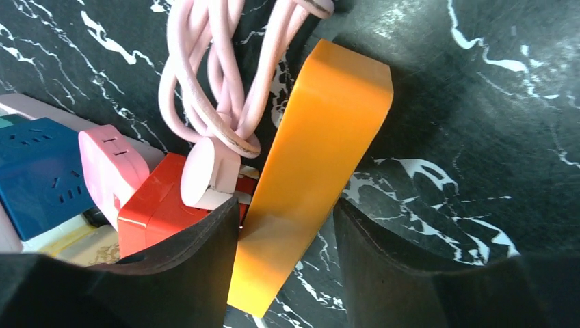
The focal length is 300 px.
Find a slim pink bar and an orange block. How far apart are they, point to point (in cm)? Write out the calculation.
Slim pink bar: pixel (17, 104), depth ≈ 26.5 cm
Orange block: pixel (341, 97), depth ≈ 9.8 cm
Offset in the image plane ≈ 26.6 cm
Depth offset = 26.5 - 9.8 = 16.7 cm
Distance = √(offset in the image plane² + depth offset²) = √(26.6² + 16.7²) = 31.4 cm
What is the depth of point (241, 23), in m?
0.153
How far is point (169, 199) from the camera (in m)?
0.153
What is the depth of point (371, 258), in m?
0.084
